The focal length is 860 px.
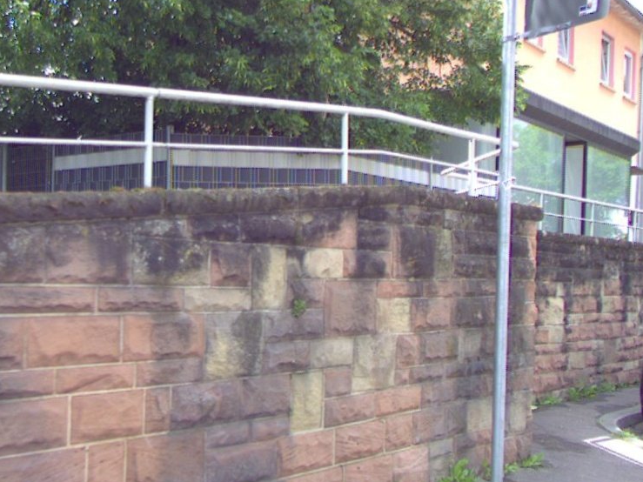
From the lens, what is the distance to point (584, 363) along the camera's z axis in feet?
36.5

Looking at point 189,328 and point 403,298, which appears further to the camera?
point 403,298

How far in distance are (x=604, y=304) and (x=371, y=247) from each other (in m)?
7.35

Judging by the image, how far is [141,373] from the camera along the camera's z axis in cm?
360

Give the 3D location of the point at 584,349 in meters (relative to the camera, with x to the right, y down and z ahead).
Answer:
(3.00, 1.25, 11.20)

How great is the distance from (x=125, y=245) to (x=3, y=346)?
0.70 m

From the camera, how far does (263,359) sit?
425 centimetres

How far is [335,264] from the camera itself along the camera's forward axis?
476 cm

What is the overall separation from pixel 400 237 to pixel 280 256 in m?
1.14

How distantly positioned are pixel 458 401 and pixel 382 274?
3.87 ft

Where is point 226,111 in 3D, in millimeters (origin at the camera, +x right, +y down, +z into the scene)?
(-1194, -1568, 11000)

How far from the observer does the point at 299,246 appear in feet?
14.8

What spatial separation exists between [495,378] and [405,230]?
1.49 m

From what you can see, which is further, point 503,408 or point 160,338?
point 503,408

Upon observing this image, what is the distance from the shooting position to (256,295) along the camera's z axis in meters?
4.22

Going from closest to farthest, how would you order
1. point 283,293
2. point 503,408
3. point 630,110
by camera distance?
point 283,293 → point 503,408 → point 630,110

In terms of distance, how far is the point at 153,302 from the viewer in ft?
12.0

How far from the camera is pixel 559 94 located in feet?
67.0

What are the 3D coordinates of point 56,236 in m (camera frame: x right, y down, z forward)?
(-1.02, -0.02, 3.24)

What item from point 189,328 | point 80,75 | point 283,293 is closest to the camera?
point 80,75

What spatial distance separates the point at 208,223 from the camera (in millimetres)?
3943

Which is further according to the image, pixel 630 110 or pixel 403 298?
pixel 630 110

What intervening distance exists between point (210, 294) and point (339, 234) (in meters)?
1.05
